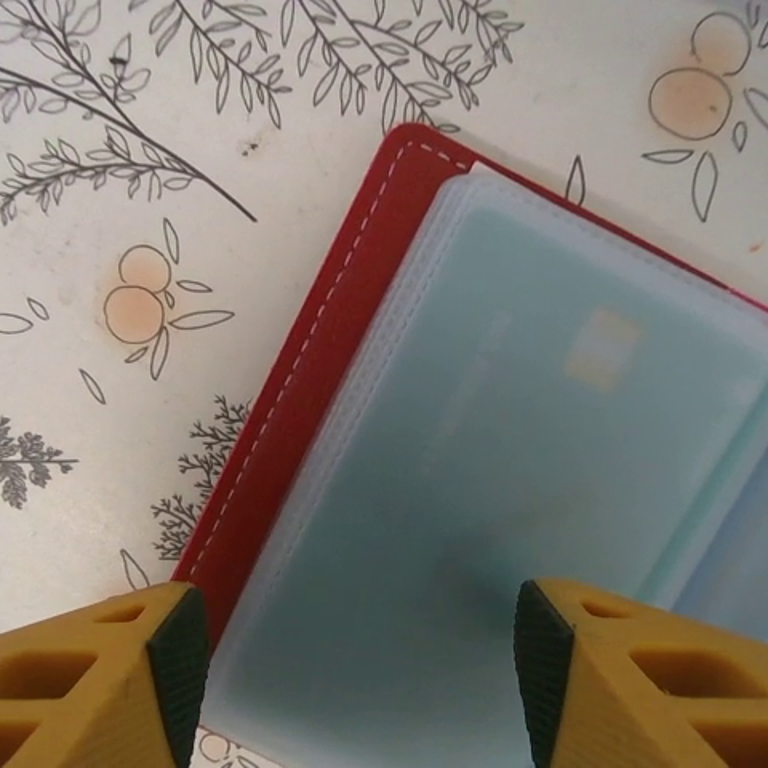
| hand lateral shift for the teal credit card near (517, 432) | 24 mm to the right |
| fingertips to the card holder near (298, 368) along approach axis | 25 mm |
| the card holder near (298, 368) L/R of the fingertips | Left |
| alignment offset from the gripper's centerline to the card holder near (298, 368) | 10 mm to the left; 28 mm up |
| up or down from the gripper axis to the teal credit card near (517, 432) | Up |
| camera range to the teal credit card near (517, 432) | 97 mm |
